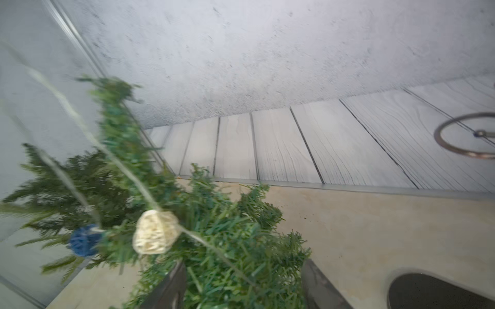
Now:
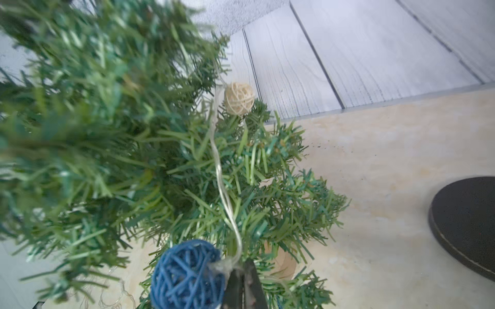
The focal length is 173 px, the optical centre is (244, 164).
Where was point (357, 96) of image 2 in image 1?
[334, 177]
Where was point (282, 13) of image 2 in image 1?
[283, 111]
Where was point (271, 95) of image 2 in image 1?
[266, 162]
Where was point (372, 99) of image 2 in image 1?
[345, 181]
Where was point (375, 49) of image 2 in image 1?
[348, 151]
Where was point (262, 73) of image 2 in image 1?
[261, 144]
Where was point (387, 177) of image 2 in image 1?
[357, 257]
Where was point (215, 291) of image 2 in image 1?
moved
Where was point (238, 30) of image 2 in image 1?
[246, 112]
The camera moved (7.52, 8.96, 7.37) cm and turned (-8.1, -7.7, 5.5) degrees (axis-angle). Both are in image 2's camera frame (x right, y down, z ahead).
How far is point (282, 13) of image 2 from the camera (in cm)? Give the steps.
In image 1: (283, 111)
Lens distortion: small, but non-square pixels can throw off triangulation
Depth by eye ~ 39.1 cm
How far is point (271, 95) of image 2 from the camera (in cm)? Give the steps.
In image 1: (266, 162)
Lens distortion: small, but non-square pixels can throw off triangulation
Depth by eye ~ 52.8 cm
